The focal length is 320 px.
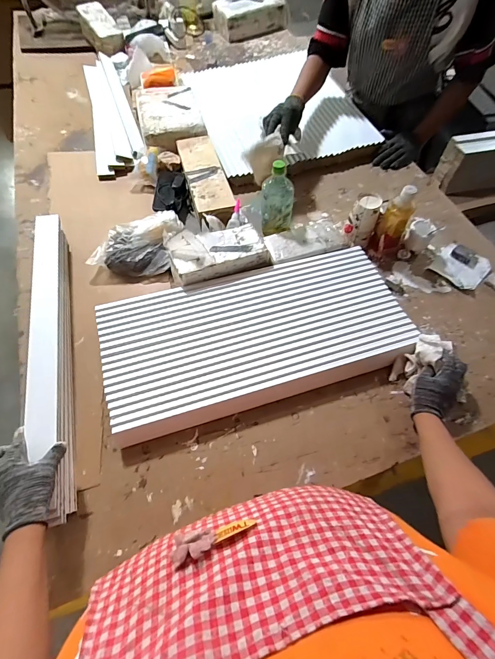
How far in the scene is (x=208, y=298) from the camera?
0.765m

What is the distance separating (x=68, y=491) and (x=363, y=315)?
70.6 centimetres

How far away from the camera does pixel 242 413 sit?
2.123ft

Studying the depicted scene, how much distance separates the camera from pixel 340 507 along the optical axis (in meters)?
0.266

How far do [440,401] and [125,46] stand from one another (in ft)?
6.160

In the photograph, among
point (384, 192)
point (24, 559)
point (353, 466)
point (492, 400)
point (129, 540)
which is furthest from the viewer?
point (384, 192)

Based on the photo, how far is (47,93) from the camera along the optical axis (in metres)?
1.270

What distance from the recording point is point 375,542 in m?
0.231

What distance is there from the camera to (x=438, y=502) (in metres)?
0.444

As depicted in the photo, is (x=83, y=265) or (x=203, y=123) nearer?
(x=83, y=265)

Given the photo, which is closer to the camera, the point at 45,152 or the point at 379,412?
the point at 379,412

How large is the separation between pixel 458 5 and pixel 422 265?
663 mm

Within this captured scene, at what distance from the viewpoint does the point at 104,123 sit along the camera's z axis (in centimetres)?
114.8

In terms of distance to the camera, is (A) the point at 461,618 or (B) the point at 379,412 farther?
(B) the point at 379,412

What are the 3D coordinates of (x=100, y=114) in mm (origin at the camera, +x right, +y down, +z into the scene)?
(-545, -800, 1180)

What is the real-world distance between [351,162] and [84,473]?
1157mm

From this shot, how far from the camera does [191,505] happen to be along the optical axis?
0.563m

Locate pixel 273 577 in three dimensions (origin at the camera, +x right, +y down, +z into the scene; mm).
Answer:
(17, 167, 214)

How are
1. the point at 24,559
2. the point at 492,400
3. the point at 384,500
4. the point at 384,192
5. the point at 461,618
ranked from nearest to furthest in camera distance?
the point at 461,618 < the point at 24,559 < the point at 492,400 < the point at 384,192 < the point at 384,500

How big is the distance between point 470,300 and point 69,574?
1.008 m

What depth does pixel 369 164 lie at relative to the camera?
3.539 feet

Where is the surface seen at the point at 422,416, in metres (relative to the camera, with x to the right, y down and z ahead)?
(0.327, 0.163, 0.593)

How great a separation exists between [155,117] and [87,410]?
0.959 meters
